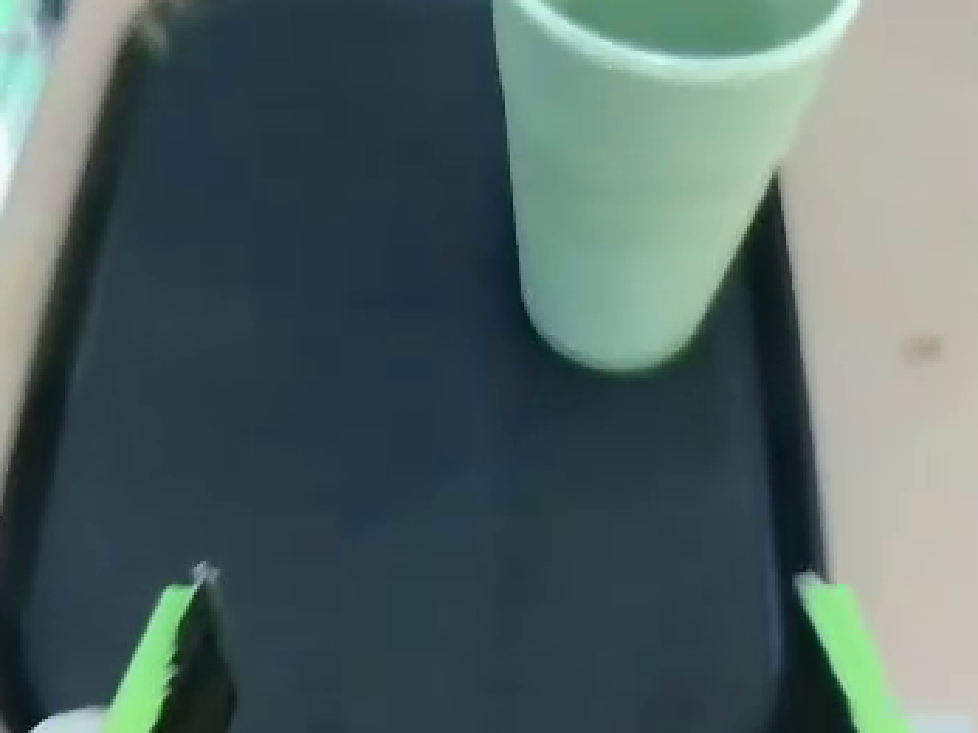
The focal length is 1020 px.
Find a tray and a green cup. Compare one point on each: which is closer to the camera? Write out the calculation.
Tray: pixel (311, 463), depth ≈ 32.7 cm
Green cup: pixel (672, 80), depth ≈ 19.8 cm
Comparison: 19.8 < 32.7
Closer to the camera: green cup
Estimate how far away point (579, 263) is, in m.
0.285
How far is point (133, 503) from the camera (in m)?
0.320
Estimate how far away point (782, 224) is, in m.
0.356
